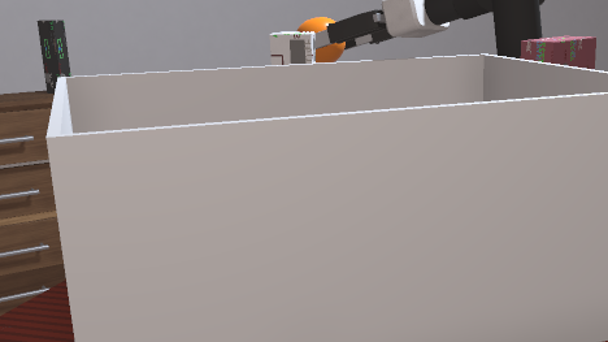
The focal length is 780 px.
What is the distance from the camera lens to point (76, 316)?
0.41 meters

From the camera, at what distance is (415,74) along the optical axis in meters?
0.75

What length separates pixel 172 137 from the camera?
1.329 ft

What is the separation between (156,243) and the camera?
1.359 ft

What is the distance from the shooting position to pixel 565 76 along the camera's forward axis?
631 mm

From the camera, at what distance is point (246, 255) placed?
1.406 ft

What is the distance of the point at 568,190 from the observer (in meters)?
0.48

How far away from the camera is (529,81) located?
68.6cm

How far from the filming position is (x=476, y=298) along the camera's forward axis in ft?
1.56
